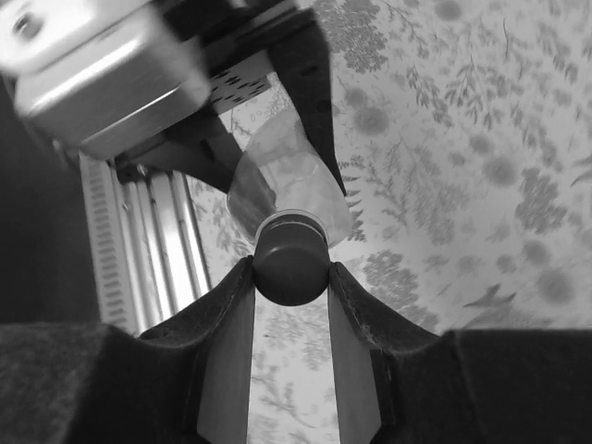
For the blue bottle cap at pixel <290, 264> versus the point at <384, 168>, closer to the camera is the blue bottle cap at pixel <290, 264>.
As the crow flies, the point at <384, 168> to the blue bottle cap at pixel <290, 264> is 14.0 inches.
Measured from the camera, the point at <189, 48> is 3.6 inches away.
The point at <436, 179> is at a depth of 17.7 inches.
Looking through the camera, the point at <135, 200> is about 18.4 inches away.
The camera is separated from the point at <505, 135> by 18.3 inches.
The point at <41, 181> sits 19.1 inches from the camera.
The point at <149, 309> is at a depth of 16.7 inches.
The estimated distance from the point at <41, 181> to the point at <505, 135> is 24.2 inches.
